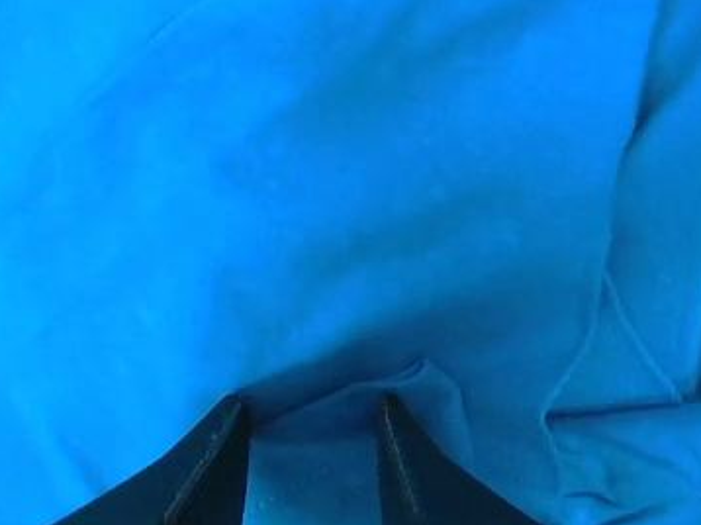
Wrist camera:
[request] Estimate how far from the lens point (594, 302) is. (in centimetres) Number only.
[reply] 13.1
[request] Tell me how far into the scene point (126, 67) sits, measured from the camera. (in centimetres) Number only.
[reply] 13.4
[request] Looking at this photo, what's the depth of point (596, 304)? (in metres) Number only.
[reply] 0.132
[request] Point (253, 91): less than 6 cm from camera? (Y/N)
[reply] N.
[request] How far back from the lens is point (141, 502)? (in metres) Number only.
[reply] 0.092
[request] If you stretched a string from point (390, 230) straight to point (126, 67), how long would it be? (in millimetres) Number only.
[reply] 53
